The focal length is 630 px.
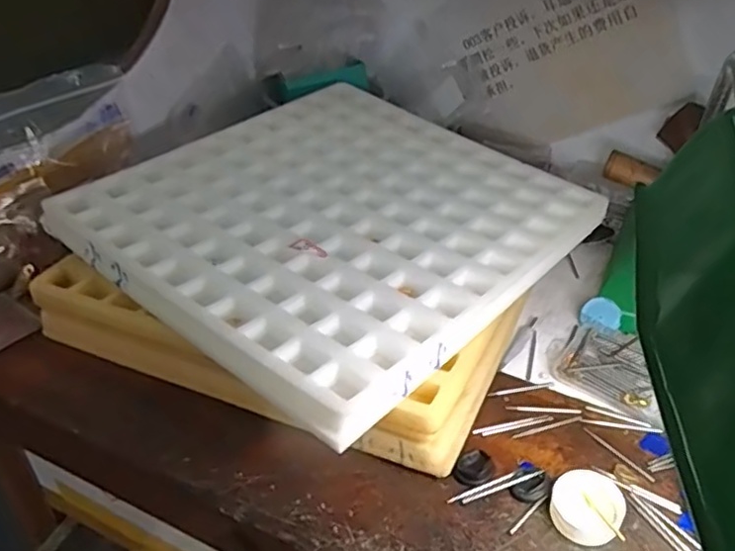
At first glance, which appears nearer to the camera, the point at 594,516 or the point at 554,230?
the point at 594,516

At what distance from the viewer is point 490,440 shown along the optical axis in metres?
0.323

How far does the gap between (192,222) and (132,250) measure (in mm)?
41

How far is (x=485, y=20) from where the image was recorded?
533mm

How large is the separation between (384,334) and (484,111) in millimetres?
307

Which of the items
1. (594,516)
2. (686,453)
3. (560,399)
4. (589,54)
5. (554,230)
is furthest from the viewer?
(589,54)

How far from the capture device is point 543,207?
41.0 centimetres

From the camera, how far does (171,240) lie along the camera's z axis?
37.7 cm

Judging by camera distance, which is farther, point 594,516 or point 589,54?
point 589,54

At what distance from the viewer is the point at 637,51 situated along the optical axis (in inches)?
18.83

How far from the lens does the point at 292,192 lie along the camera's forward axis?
1.380 ft

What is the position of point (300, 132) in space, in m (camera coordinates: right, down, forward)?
(-0.050, -0.109, 0.483)

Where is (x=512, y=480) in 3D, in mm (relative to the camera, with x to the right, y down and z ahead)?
(71, 99, 297)

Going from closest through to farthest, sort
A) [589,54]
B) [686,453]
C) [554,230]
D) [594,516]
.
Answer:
[686,453], [594,516], [554,230], [589,54]

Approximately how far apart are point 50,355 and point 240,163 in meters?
0.167

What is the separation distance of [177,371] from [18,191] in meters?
0.164

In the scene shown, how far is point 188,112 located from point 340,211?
20.3 centimetres

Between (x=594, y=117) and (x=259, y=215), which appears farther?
(x=594, y=117)

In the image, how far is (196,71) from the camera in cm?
52.4

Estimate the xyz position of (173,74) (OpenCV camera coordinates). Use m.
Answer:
(-0.149, -0.157, 0.508)

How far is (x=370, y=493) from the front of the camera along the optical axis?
0.301m

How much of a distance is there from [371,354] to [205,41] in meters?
0.338

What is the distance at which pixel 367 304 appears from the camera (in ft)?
1.095
